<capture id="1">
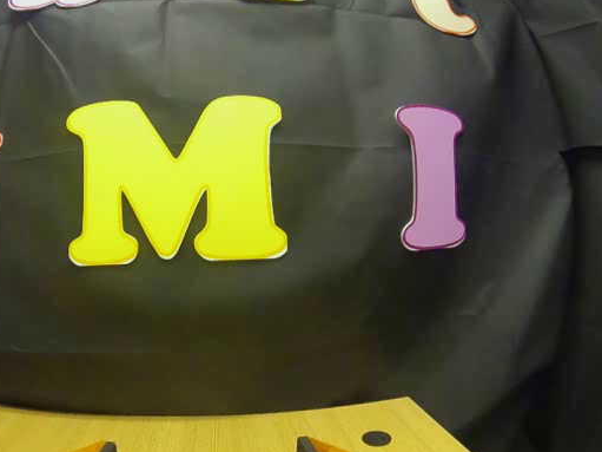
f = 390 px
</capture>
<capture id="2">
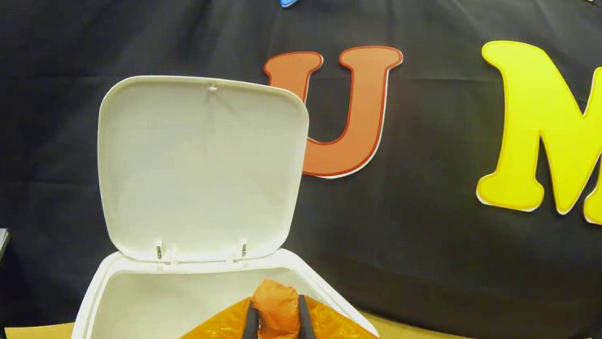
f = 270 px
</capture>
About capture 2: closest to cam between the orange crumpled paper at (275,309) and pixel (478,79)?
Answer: orange crumpled paper at (275,309)
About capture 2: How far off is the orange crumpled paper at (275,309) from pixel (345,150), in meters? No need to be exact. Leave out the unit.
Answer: 0.40
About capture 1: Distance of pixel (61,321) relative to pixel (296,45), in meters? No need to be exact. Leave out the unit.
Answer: 0.70
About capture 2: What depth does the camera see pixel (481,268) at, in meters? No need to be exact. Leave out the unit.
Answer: 0.33
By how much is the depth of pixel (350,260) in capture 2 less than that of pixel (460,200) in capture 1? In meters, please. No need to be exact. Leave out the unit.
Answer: 0.22
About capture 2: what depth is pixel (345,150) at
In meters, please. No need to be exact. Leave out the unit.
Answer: 0.48
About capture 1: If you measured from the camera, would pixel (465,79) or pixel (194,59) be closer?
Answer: pixel (194,59)
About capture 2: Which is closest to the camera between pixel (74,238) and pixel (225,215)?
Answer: pixel (225,215)
